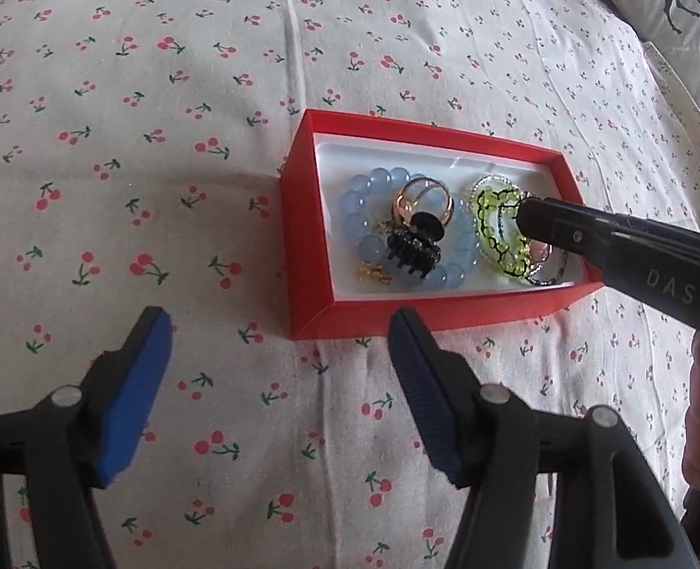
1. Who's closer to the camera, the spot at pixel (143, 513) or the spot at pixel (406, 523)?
The spot at pixel (143, 513).
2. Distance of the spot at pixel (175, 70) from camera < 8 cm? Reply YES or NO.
NO.
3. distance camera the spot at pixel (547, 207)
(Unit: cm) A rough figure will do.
18 cm.
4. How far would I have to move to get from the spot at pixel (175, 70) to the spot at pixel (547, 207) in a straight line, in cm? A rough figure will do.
22 cm.
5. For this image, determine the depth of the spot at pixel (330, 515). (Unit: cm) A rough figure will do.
17 cm.
